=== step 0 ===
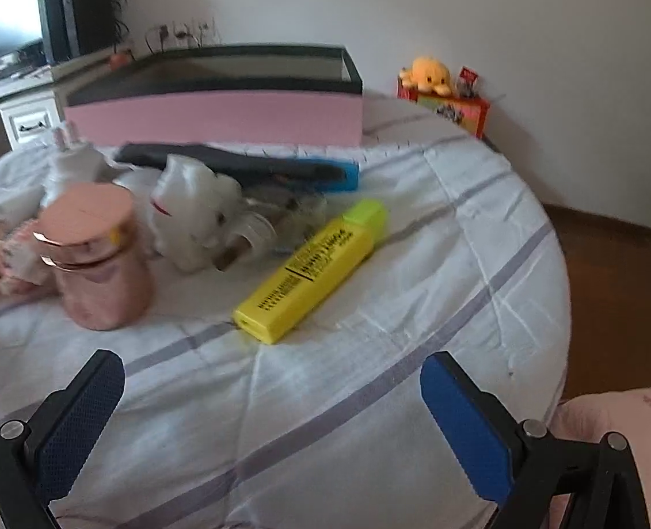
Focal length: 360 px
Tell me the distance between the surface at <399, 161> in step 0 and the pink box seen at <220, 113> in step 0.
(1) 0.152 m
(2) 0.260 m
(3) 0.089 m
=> 1
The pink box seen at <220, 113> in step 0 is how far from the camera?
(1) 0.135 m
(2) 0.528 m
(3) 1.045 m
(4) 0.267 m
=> 4
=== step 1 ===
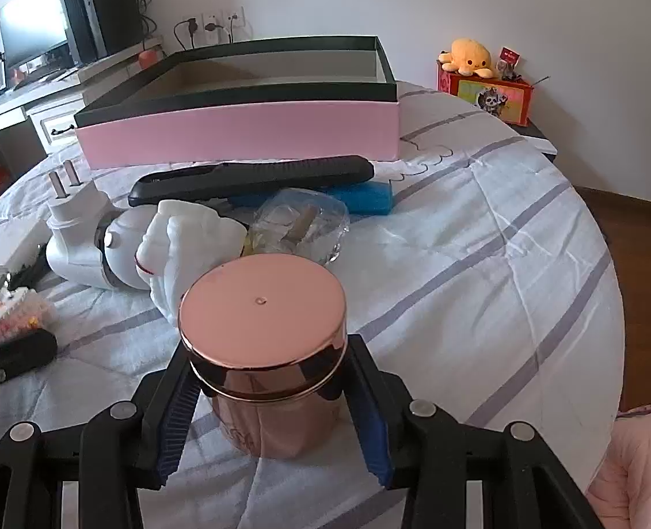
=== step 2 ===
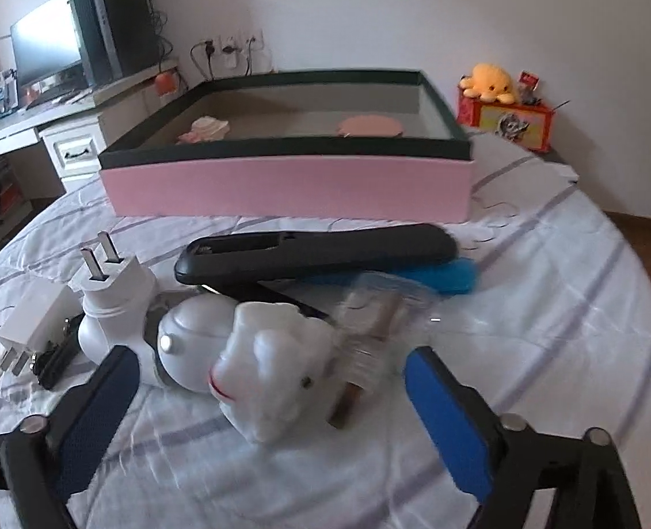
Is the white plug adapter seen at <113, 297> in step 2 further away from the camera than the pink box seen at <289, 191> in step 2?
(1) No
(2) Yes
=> 1
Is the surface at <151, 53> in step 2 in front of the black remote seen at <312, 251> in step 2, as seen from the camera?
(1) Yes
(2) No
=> 2
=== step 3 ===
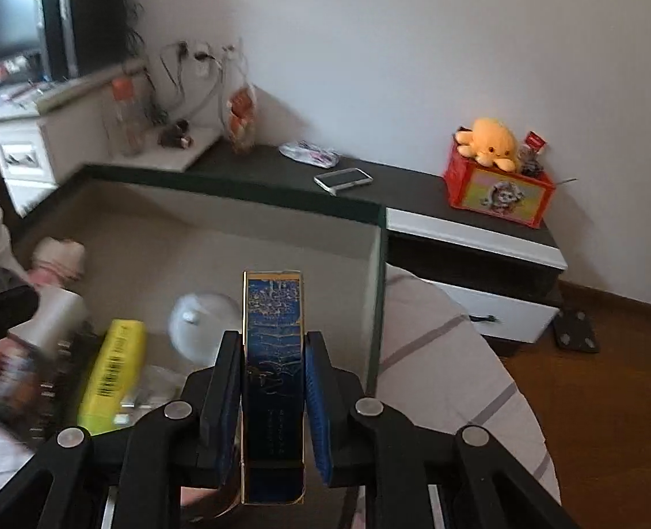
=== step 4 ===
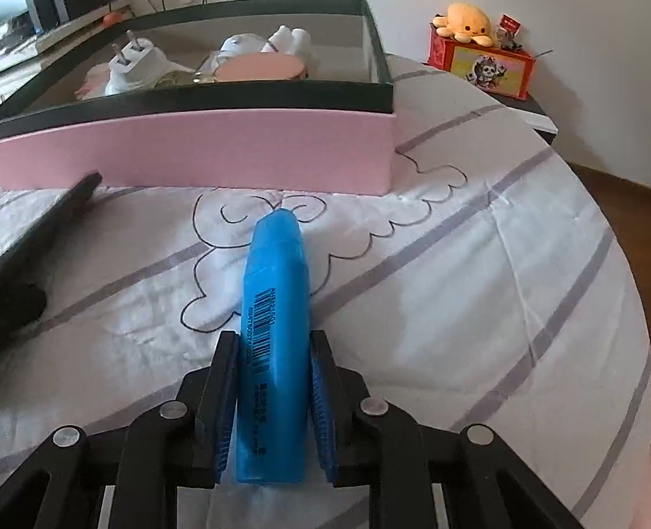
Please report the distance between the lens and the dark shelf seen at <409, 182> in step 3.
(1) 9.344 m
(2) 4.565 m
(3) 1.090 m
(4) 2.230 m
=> 3
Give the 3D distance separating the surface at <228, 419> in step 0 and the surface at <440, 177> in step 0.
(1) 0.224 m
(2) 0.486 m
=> 1
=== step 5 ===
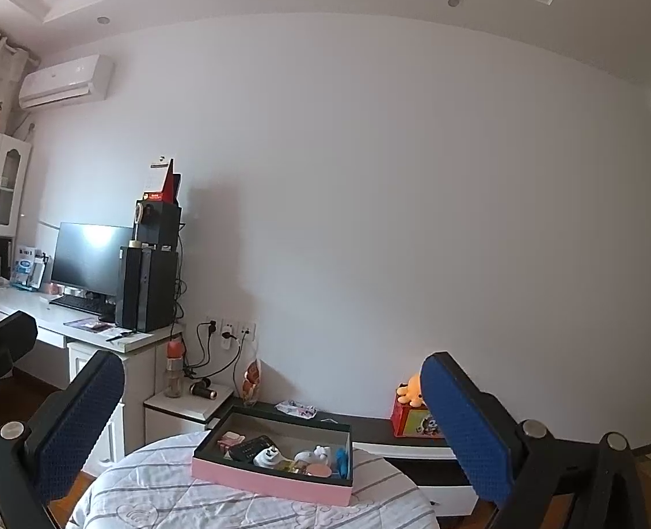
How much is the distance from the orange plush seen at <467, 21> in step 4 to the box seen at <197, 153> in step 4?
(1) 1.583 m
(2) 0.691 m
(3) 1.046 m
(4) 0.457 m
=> 3
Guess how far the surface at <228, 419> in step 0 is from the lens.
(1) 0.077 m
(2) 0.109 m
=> 2
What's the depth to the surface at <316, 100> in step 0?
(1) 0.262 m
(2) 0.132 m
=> 1
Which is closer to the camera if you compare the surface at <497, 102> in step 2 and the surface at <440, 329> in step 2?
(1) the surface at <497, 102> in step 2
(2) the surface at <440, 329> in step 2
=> 2
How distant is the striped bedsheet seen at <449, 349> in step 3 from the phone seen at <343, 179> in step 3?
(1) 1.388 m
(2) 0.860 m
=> 2
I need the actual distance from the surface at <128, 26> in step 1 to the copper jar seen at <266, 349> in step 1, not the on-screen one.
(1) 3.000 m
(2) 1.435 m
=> 2
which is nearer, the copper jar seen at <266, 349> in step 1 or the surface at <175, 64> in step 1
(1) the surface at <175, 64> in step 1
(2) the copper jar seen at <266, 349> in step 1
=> 2
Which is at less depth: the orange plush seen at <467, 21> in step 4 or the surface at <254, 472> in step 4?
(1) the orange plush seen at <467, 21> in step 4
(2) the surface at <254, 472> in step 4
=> 2
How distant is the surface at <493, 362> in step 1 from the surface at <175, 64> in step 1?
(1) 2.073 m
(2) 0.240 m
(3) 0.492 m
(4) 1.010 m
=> 3
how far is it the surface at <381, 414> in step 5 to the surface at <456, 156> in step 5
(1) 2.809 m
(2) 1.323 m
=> 2
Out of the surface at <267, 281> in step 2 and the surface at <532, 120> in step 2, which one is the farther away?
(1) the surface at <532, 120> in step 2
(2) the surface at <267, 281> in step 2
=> 1
